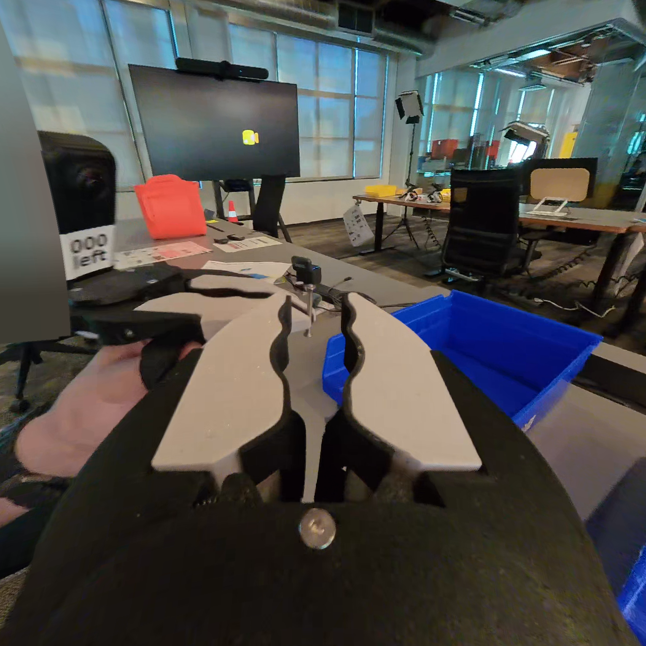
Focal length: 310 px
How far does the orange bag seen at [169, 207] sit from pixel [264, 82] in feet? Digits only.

8.4

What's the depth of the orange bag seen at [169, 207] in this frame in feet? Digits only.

5.1

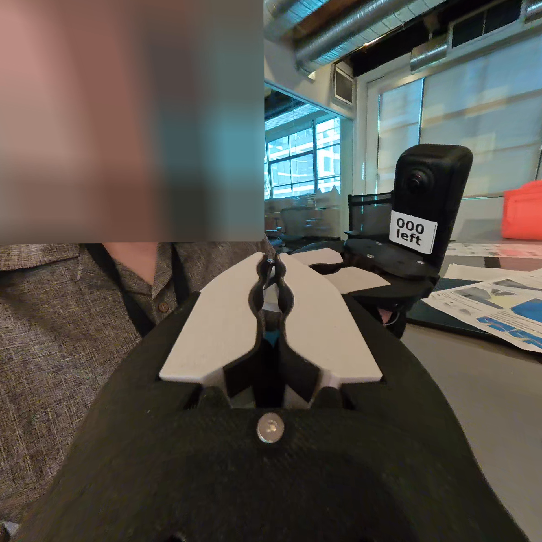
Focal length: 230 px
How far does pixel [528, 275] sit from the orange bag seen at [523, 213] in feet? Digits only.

2.9

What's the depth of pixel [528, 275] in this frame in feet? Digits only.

2.2

